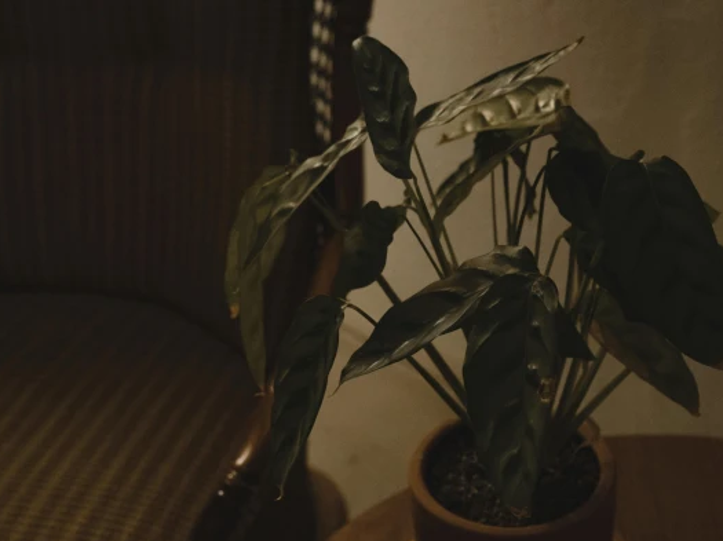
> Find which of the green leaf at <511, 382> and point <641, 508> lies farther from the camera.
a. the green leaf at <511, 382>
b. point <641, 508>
b
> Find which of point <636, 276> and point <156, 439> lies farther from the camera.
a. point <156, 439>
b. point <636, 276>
a
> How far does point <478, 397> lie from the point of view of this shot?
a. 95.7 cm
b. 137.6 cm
a
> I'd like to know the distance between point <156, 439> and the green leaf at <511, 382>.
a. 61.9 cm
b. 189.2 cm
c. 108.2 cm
a
